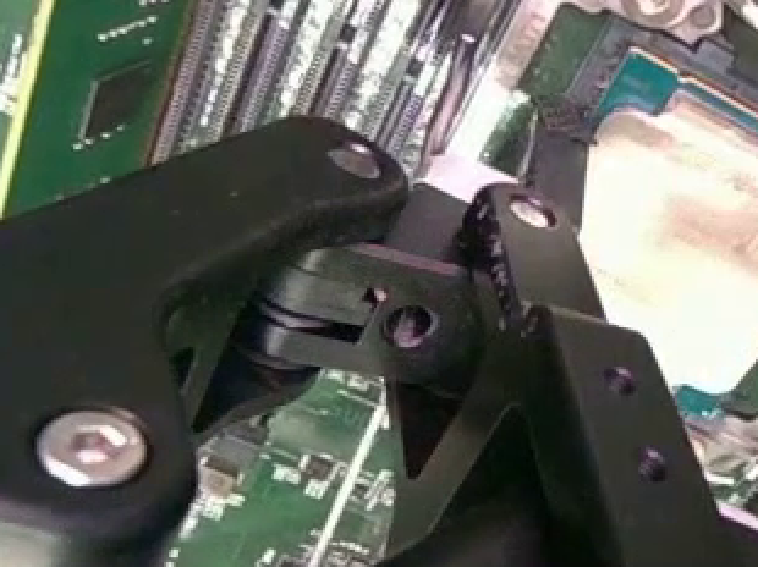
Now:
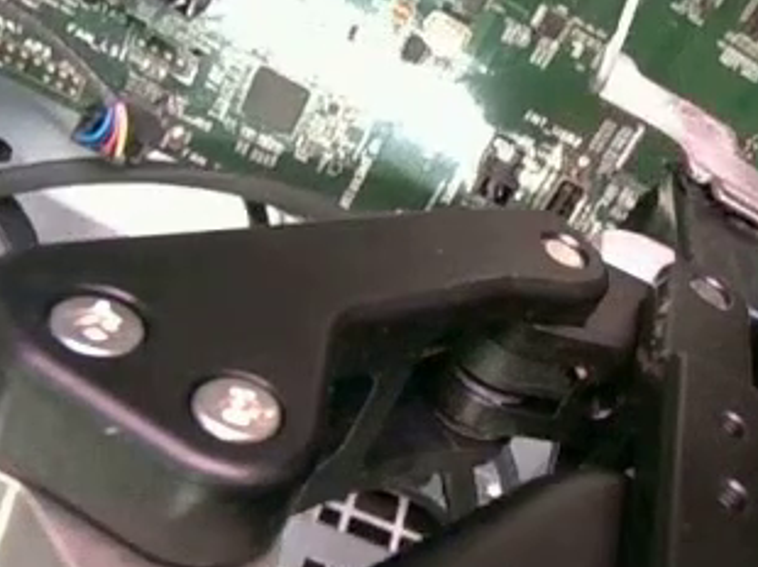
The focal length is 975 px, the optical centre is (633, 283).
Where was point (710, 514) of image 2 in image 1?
on the gripper
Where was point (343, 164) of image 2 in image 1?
hidden
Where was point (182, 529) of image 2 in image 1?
on the gripper
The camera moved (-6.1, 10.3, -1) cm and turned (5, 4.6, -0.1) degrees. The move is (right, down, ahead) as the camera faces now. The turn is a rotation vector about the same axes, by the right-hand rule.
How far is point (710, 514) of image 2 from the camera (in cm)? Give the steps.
Match in image 1: it moves with the camera, so can't triangulate
Estimated depth ≈ 7.8 cm
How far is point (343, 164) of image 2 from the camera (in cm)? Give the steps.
Match in image 1: hidden, so can't triangulate
Estimated depth ≈ 20.0 cm
